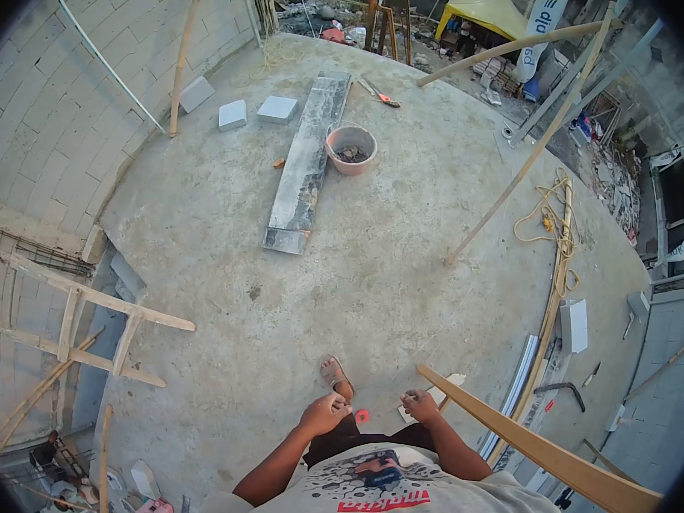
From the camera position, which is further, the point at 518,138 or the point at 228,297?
the point at 518,138

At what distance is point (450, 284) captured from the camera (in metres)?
1.354

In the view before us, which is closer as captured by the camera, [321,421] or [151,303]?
[321,421]

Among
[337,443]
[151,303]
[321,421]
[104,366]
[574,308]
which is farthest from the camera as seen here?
[151,303]

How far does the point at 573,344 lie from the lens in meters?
1.048

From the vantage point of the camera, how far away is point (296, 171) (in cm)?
141.9

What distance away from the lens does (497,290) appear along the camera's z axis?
4.377ft

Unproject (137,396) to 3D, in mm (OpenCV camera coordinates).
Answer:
(-1379, 935, 1169)

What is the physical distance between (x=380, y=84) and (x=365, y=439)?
2.041 meters

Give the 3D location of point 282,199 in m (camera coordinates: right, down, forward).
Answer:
(-0.325, -0.310, 1.387)

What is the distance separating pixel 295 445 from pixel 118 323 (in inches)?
102.49

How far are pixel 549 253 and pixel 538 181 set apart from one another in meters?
0.534

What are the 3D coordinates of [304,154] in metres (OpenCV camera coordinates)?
(-0.213, -0.591, 1.433)

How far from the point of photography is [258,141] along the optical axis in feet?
5.063

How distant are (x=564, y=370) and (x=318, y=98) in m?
2.428

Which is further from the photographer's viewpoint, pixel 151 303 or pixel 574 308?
pixel 151 303

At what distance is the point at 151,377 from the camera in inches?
47.65

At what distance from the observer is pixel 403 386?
1237 millimetres

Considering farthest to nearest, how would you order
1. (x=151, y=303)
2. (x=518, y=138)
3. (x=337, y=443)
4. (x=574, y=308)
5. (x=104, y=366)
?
(x=518, y=138)
(x=151, y=303)
(x=574, y=308)
(x=104, y=366)
(x=337, y=443)

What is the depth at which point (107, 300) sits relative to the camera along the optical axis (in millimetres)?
814

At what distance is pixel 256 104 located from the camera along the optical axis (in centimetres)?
159.7

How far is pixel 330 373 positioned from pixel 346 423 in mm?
528

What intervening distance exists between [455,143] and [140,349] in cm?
250.1
